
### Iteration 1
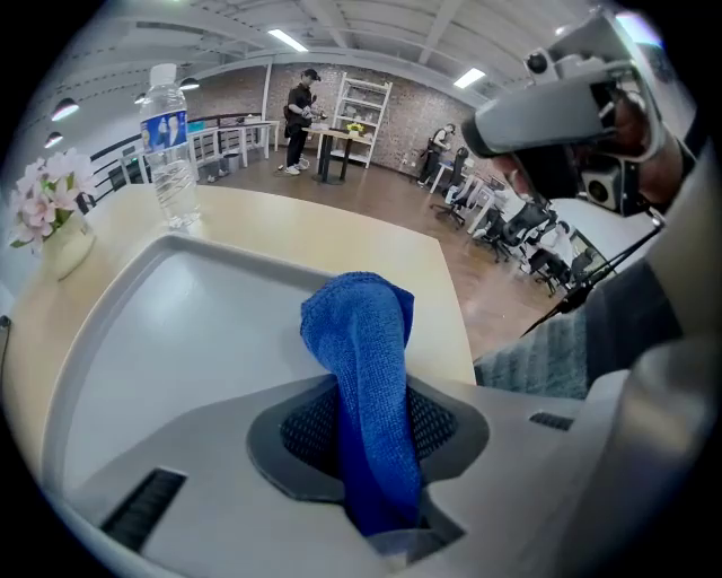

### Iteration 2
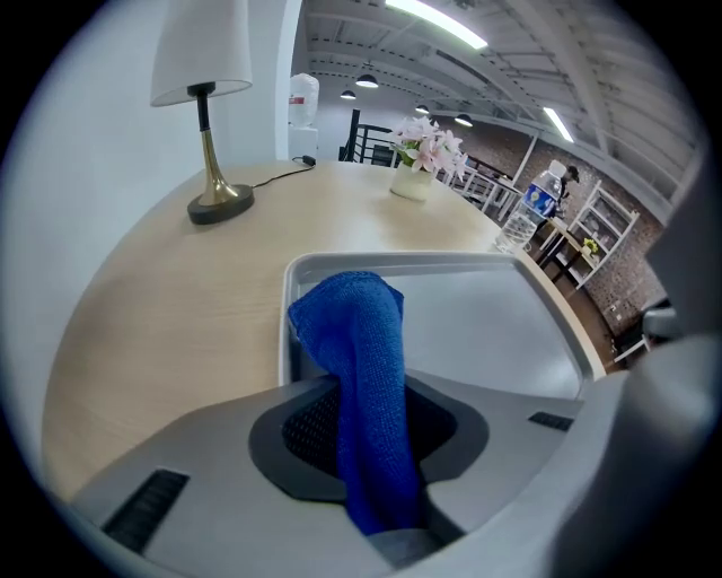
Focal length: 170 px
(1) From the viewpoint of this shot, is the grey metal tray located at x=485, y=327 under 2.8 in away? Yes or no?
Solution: no
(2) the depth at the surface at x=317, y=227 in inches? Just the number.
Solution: 10.0
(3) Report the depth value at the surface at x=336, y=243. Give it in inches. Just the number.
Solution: 9.2
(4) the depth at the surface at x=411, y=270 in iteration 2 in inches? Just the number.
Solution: 7.7
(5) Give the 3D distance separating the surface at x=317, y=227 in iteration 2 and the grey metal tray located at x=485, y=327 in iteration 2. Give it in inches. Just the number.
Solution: 10.4
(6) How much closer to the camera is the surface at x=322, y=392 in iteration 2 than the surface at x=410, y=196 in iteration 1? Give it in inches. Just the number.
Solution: 113.0
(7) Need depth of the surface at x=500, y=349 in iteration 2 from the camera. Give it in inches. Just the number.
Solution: 5.7
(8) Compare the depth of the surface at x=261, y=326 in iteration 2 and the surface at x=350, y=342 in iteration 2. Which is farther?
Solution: surface at x=261, y=326 in iteration 2
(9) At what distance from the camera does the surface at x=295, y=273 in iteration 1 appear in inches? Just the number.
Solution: 5.8
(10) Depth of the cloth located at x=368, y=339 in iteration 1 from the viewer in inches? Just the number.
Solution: 3.5
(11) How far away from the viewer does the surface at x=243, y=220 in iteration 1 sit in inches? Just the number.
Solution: 8.6
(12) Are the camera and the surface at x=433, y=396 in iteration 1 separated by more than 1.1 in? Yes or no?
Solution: yes
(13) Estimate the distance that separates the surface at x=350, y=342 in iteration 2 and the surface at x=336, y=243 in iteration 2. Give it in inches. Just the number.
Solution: 6.6
